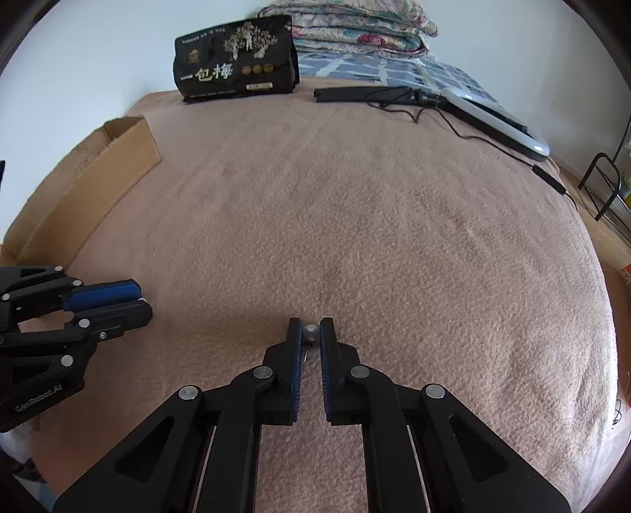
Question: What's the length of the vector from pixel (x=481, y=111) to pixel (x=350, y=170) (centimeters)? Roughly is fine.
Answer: around 29 centimetres

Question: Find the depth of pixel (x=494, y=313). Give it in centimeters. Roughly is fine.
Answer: around 12 centimetres

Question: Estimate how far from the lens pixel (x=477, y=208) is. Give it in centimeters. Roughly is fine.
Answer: around 17 centimetres

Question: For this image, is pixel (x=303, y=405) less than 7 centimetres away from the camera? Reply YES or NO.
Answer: NO

